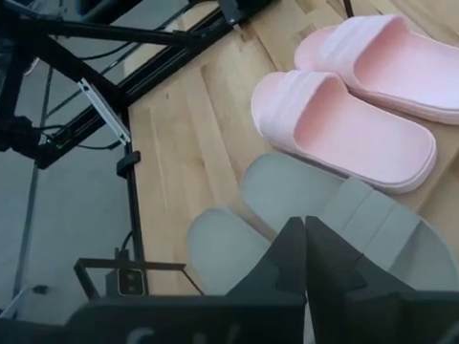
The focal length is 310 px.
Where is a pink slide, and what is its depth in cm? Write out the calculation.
Pixel: (415, 75)
Opposite edges: (386, 107), (418, 34)
Apparent span = sqrt((418 - 386)^2 + (107 - 34)^2) = 80 px
True span ≈ 9.5 cm
Distance from the camera = focal length * true span / apparent span = 310 * 9.5 / 80 = 36.8 cm
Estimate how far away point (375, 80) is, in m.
0.354
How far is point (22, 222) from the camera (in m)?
2.415
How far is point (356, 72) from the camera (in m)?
0.349
